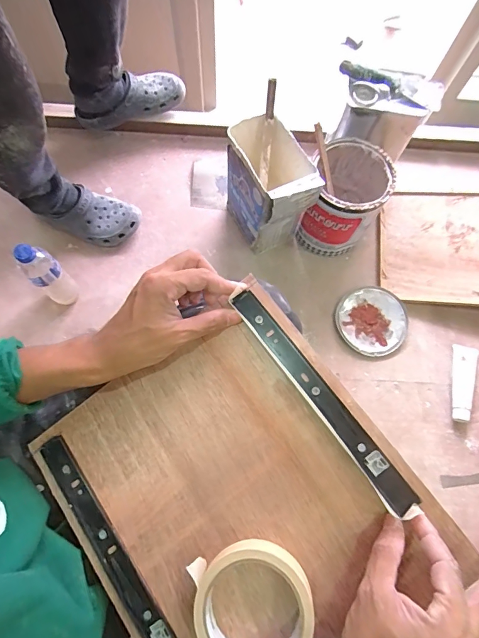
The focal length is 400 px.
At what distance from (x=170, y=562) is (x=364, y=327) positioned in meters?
0.618

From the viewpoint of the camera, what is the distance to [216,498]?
0.358 meters

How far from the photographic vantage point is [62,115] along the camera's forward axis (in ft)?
2.898

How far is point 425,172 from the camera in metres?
0.898

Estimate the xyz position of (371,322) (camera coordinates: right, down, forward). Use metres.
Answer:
(0.279, 0.007, 0.838)

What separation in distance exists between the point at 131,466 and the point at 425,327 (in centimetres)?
68.6

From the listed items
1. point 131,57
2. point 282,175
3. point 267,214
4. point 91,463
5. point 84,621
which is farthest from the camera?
point 131,57

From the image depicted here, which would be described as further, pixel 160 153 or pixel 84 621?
pixel 160 153

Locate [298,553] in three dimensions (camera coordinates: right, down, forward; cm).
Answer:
(5.0, 20.0, 33.7)

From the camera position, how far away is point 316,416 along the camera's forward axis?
0.362 m

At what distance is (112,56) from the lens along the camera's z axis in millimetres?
679

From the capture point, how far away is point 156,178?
0.917 m

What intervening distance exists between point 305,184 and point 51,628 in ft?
2.110

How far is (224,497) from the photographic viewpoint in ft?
1.173

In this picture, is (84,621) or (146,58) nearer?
(84,621)

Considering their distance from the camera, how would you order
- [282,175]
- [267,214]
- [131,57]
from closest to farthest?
[267,214] → [282,175] → [131,57]

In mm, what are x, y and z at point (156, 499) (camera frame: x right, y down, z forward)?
(-77, 166, 364)

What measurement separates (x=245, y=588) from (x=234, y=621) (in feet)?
0.091

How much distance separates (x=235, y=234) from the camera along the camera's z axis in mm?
883

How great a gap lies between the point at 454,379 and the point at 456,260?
25.1 cm

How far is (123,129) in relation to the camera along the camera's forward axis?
903 mm

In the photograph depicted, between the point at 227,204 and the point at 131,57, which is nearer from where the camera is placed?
the point at 227,204

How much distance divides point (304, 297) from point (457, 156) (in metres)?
0.503
